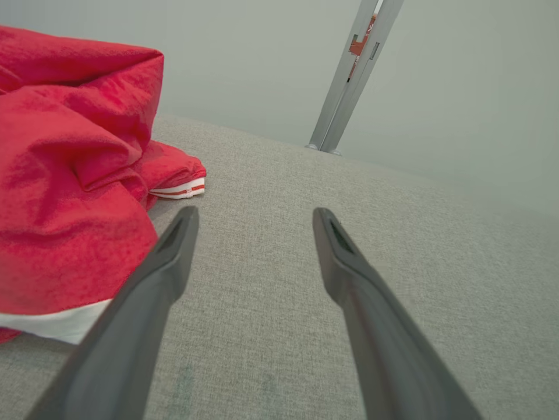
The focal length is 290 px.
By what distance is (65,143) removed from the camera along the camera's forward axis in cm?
12.6

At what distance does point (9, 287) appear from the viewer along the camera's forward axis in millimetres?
105

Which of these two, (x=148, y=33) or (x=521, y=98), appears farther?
(x=521, y=98)

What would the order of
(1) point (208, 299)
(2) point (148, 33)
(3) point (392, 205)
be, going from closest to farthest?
(1) point (208, 299)
(3) point (392, 205)
(2) point (148, 33)

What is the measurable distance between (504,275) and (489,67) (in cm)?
54.1

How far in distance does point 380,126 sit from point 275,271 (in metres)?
0.61

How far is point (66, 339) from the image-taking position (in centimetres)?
12.8

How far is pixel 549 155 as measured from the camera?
761 millimetres

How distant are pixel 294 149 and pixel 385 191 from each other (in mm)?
140

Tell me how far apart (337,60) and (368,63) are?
0.220 feet

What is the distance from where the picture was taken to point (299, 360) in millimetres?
186

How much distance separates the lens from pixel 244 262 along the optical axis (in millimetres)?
227

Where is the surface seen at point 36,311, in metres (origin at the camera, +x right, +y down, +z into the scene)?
(-0.107, 0.045, 0.112)

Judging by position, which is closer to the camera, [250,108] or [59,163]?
[59,163]

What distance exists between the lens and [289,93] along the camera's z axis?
676 millimetres

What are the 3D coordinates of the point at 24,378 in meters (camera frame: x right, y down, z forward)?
(-0.135, 0.091, 0.134)

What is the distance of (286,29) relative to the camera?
0.59 metres

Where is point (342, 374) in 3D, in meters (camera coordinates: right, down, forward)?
(0.040, 0.105, 0.188)

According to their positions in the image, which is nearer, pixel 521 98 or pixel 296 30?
pixel 296 30

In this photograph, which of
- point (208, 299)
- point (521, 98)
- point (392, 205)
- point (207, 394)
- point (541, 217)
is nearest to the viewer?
point (207, 394)

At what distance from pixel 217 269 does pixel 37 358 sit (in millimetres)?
120

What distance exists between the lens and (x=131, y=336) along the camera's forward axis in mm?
59

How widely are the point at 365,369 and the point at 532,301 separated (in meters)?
0.32
